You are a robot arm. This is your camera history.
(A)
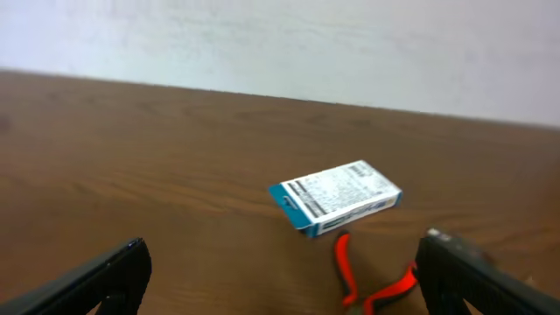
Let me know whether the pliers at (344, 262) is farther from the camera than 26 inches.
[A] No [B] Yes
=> A
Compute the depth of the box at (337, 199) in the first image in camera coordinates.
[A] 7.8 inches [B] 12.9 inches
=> B
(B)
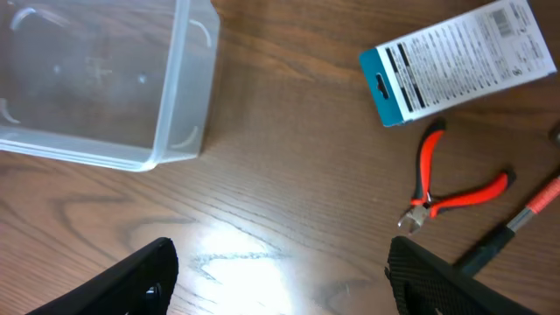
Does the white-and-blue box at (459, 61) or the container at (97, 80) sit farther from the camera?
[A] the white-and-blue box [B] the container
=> B
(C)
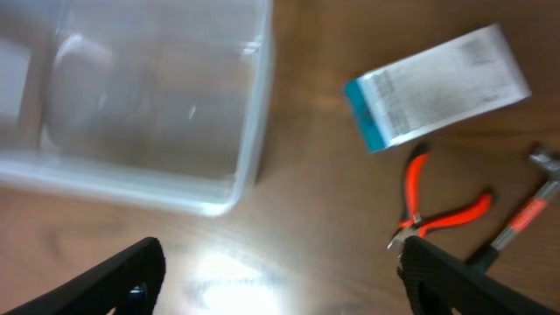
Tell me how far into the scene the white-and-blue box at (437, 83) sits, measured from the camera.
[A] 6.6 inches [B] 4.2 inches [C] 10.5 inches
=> C
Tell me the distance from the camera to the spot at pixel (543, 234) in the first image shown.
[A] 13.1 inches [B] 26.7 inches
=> A
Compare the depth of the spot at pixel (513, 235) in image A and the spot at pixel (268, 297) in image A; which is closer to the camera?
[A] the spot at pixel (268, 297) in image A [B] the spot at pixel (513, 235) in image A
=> A
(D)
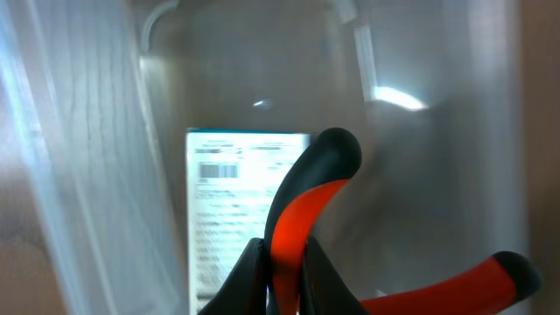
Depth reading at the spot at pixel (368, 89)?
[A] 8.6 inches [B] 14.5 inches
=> A
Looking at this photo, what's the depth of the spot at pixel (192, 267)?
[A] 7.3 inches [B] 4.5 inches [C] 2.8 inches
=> A
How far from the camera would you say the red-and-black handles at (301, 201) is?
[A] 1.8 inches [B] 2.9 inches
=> B
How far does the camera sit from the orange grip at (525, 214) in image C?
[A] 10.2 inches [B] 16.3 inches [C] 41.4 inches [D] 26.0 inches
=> A
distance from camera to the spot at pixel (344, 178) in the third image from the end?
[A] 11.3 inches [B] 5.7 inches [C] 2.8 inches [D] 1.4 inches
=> A
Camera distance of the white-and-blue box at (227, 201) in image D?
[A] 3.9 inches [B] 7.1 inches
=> B
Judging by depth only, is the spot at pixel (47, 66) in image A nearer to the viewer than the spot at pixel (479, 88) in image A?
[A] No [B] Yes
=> A
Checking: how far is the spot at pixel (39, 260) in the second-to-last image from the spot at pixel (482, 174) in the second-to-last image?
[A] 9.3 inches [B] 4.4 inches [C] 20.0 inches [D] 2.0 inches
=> C
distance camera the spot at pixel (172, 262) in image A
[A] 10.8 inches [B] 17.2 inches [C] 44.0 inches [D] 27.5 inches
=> A
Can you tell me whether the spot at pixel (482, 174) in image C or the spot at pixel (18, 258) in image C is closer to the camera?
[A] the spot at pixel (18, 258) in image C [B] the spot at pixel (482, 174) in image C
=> B
